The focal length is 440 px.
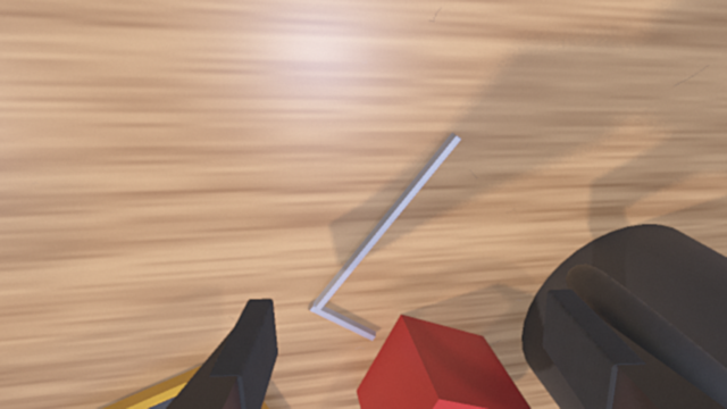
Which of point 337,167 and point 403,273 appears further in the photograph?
point 403,273

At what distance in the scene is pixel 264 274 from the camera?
5.45 inches

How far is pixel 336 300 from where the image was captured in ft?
0.487

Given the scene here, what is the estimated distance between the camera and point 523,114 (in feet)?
0.440

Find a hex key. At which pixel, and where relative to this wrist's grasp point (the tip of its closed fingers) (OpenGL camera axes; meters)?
(374, 239), offset (-0.008, 0.019, -0.025)

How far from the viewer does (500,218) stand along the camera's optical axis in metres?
0.149

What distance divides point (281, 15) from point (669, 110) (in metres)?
0.127

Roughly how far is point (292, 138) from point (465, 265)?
75 mm

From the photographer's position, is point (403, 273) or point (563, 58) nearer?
point (563, 58)

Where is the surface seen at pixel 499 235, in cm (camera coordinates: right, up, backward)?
(4.7, -1.1, -15.2)

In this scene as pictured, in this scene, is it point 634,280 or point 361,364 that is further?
point 361,364

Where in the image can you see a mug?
[660, 282]

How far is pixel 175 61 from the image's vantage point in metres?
0.108

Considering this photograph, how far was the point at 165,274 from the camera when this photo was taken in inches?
5.16

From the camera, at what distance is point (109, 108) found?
10.9cm

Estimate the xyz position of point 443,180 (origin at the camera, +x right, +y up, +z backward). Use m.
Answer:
(0.025, 0.008, -0.138)

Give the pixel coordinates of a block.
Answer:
[436, 372]

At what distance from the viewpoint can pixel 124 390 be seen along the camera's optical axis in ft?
0.477

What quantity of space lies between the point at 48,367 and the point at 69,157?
0.070 meters

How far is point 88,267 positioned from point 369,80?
95 mm
